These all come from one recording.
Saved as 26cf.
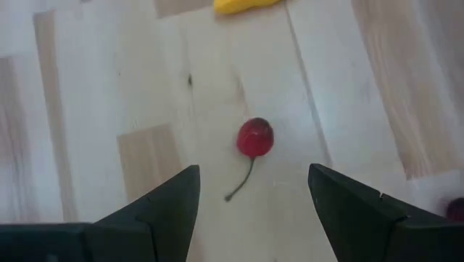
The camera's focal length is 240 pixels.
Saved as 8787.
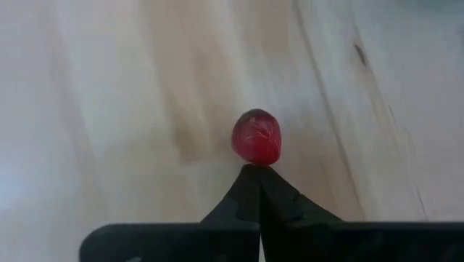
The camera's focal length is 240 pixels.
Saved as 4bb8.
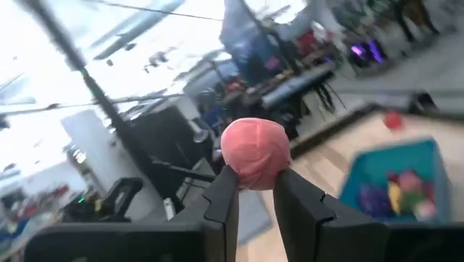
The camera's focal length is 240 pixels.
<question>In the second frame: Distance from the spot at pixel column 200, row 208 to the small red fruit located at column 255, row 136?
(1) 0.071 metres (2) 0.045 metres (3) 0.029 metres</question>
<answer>(2)</answer>
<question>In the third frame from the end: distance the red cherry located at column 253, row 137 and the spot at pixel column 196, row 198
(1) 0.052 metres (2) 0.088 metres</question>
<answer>(1)</answer>
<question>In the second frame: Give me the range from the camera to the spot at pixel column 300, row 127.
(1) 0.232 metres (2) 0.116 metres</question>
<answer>(2)</answer>
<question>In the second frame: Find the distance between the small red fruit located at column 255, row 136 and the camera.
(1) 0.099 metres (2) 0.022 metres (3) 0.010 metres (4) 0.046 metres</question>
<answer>(1)</answer>
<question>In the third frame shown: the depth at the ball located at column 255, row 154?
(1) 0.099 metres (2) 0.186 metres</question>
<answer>(1)</answer>
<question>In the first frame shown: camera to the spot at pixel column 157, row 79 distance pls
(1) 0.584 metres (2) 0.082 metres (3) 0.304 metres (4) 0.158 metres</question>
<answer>(4)</answer>
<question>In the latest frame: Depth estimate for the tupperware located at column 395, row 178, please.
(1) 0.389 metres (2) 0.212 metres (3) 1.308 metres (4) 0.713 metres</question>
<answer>(1)</answer>
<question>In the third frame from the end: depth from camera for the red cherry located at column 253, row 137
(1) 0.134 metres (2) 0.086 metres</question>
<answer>(1)</answer>
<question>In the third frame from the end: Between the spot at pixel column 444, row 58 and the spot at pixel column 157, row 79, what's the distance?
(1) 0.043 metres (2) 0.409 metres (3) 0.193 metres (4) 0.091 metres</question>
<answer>(3)</answer>
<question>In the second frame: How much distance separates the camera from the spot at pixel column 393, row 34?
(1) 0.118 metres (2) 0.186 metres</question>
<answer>(1)</answer>
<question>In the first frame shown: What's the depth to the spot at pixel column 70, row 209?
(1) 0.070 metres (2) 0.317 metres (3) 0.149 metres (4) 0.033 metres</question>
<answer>(3)</answer>
